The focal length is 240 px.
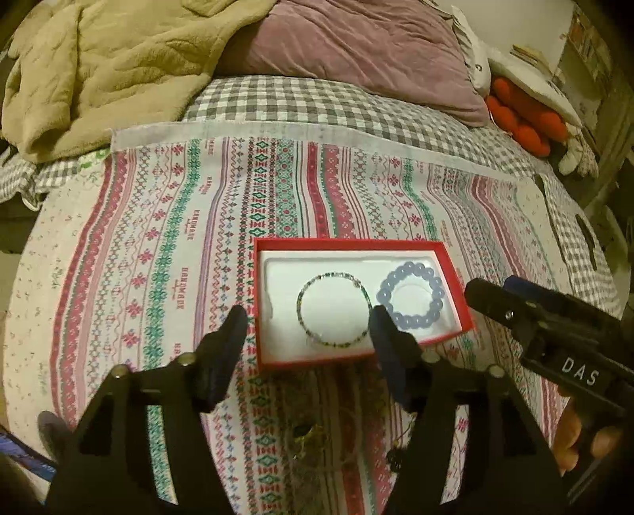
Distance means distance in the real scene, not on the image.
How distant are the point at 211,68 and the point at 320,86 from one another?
0.233 meters

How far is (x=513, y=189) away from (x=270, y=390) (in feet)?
1.905

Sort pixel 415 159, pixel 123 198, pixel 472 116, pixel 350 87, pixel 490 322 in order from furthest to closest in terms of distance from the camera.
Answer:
pixel 472 116 > pixel 350 87 > pixel 415 159 > pixel 123 198 > pixel 490 322

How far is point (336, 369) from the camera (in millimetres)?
184

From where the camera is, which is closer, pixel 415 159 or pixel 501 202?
pixel 415 159

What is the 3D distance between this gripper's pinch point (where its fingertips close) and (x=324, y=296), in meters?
0.055

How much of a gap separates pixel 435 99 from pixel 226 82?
1.718ft

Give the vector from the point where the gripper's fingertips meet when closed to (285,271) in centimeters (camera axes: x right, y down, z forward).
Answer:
(-1.7, -1.8, 5.8)

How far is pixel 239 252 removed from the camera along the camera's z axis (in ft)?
0.746

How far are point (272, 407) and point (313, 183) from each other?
10.37 inches

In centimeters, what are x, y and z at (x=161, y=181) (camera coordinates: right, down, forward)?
(-19.7, -9.3, 27.7)

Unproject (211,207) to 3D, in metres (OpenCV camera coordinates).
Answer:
(-0.103, -0.046, 0.245)

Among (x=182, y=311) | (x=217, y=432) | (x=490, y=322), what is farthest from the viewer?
(x=490, y=322)

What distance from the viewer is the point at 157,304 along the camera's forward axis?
183 millimetres

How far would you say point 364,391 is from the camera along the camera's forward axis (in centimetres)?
17.7

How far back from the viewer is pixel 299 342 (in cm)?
16.0

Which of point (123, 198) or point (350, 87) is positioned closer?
point (123, 198)

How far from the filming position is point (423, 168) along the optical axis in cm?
34.0

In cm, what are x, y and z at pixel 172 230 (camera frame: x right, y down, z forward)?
(-14.0, -2.1, 22.6)

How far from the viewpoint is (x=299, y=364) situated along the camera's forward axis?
0.446 ft

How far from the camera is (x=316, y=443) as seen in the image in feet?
0.486

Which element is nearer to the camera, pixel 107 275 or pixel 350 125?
pixel 107 275

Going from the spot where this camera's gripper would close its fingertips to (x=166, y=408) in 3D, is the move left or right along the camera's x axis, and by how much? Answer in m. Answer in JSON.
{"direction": "left", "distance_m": 0.041}

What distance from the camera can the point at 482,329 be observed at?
0.222 m

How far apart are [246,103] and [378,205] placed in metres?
0.249

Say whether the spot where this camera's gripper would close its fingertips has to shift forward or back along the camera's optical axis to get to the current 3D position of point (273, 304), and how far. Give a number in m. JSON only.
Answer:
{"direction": "forward", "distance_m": 0.043}

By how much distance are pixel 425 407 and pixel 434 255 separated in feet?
0.643
